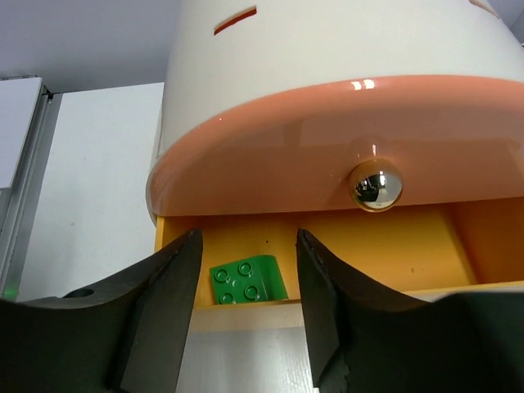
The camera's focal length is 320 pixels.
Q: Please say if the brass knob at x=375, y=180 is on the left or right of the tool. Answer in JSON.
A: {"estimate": "right"}
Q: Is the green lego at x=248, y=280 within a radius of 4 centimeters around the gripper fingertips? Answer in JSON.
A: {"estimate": false}
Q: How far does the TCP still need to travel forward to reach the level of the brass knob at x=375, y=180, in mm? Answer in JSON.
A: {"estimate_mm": 11}
